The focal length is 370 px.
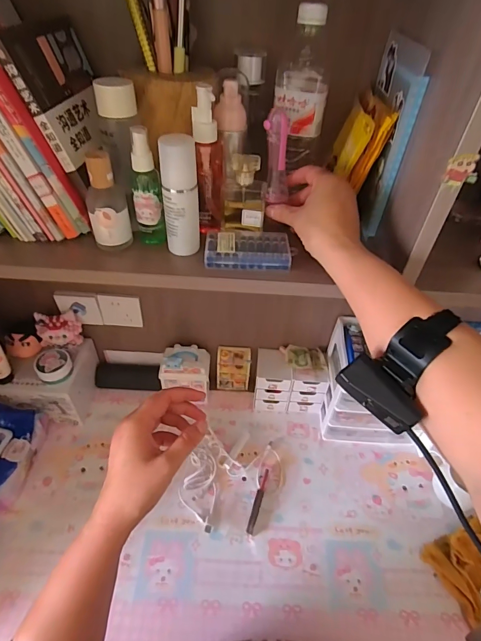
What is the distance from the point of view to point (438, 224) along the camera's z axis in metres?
0.361

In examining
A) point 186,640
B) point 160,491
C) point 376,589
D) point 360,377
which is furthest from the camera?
point 376,589

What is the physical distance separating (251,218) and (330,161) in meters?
0.172

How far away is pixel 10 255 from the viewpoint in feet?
1.542

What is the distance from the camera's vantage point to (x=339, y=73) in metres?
0.476

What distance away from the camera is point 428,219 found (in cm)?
35.7

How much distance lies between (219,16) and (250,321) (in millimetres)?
531

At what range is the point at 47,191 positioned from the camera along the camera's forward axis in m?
0.418

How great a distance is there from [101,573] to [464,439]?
1.069ft

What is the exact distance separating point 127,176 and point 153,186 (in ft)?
0.122

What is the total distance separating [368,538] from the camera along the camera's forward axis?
2.303 ft

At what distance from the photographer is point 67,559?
12.65 inches

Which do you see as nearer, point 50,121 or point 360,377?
point 360,377

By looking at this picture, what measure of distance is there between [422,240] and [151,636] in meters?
0.706

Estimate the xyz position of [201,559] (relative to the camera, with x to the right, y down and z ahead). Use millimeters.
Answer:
(-70, 428, 664)

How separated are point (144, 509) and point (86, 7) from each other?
0.570 meters

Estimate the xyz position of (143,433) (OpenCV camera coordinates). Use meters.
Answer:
(-0.096, 0.112, 0.367)

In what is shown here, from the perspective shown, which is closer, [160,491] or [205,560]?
[160,491]

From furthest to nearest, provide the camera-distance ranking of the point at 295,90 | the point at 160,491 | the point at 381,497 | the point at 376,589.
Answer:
the point at 381,497 → the point at 376,589 → the point at 295,90 → the point at 160,491

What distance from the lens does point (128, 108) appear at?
0.391m

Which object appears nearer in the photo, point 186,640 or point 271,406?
point 186,640

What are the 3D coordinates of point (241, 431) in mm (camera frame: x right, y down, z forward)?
(2, 253, 844)

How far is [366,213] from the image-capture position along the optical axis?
1.618 ft
